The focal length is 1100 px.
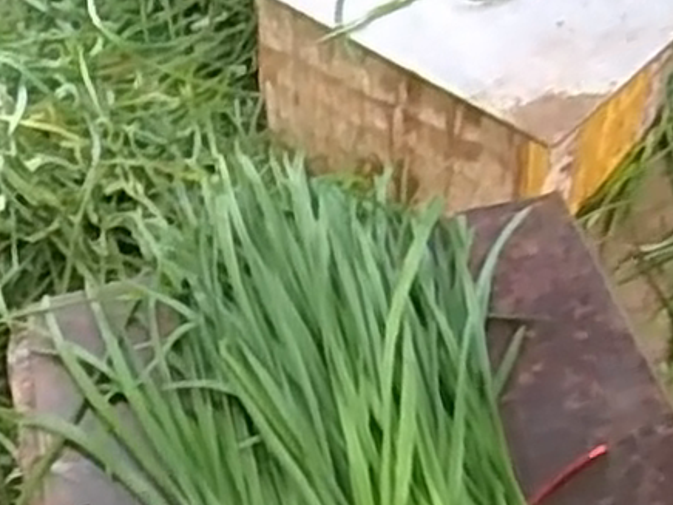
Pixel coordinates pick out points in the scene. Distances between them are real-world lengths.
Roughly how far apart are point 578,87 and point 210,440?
0.445 m

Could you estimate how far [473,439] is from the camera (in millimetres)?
722

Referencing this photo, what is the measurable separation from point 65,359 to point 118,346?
0.130ft

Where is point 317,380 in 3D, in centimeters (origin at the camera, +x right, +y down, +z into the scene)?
(-1.3, 8.5, 73.4)

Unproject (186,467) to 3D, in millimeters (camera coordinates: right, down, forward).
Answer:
(-104, 148, 758)

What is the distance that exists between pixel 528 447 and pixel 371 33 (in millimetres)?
416

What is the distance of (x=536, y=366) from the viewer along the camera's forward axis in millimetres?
808

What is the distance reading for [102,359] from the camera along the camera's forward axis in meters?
0.819

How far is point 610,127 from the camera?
1191 mm

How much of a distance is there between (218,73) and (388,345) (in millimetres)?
724

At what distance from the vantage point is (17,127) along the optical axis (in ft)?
4.054

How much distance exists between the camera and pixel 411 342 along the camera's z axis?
767 mm

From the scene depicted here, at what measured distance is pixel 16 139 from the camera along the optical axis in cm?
122.0

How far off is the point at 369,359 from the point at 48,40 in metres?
0.819

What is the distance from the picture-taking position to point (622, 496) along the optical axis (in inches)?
29.96

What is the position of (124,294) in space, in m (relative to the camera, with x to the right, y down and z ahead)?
(-0.167, 0.033, 0.860)

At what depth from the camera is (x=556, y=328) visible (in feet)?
2.714
